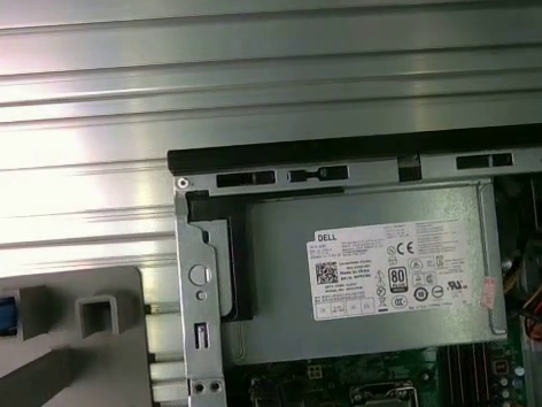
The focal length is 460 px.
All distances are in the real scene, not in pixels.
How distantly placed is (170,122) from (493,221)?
0.258m

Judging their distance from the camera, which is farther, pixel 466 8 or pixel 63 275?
pixel 466 8

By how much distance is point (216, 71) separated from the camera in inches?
15.19

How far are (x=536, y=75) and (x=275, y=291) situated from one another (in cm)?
33.2

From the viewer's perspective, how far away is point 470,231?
0.734 feet

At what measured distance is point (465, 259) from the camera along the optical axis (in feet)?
0.730

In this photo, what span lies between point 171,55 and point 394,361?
0.309 meters

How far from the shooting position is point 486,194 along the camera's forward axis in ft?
0.741

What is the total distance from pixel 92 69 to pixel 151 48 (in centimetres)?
5.2

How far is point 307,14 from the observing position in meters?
0.396

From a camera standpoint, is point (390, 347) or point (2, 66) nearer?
point (390, 347)

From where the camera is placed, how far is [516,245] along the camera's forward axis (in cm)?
33.6

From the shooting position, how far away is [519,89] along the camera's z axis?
15.83 inches

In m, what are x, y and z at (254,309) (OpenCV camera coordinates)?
(-0.008, 0.051, 0.213)

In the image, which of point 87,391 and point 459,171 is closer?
point 459,171

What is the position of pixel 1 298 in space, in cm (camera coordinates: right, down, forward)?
(-19.4, 6.8, 31.3)

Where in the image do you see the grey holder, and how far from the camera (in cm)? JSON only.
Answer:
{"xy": [56, 391], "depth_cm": 32.5}

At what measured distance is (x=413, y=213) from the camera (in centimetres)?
22.2
